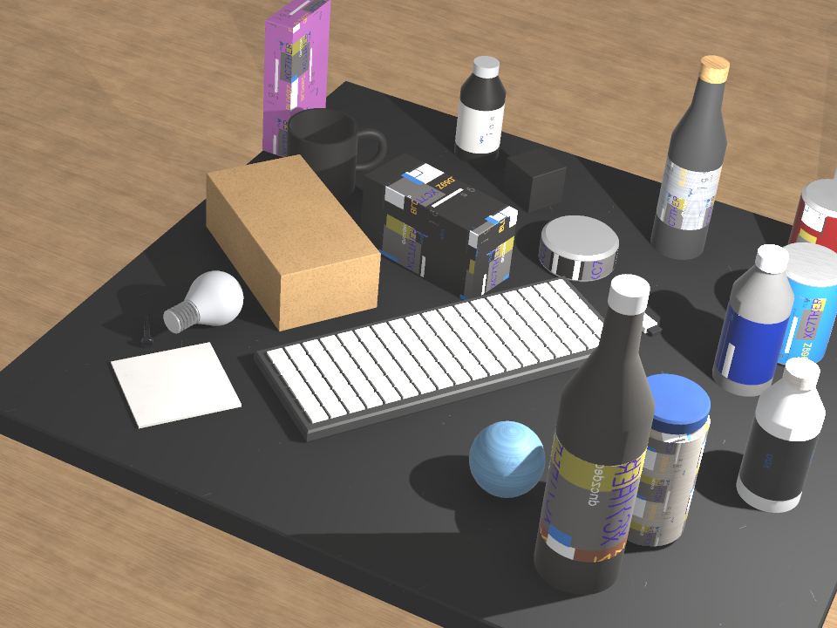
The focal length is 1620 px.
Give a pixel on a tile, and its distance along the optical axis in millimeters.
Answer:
(174, 385), 1561 millimeters

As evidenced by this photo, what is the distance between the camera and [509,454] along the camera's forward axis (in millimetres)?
1431

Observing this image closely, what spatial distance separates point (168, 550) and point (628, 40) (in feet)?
6.147

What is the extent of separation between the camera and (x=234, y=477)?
1.469 meters

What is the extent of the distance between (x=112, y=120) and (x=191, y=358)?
5.753 ft

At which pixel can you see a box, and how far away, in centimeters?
(438, 226), 168.6 centimeters

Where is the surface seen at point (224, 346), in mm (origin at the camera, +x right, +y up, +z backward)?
(-194, -33, -1618)

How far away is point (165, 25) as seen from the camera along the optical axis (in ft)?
11.758

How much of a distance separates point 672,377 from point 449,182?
0.427 meters

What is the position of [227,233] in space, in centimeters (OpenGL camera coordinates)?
(-20.3, 8.6, -172.1)

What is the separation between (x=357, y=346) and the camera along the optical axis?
1.607m

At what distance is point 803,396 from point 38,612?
1.215 metres

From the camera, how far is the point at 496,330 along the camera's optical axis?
1645 mm

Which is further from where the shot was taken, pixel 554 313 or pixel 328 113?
pixel 328 113

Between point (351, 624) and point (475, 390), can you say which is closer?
point (475, 390)

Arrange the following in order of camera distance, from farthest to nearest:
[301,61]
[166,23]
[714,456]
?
1. [166,23]
2. [301,61]
3. [714,456]

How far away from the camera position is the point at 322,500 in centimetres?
145.5

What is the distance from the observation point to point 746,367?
1.597 m

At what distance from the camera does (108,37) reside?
352.3cm
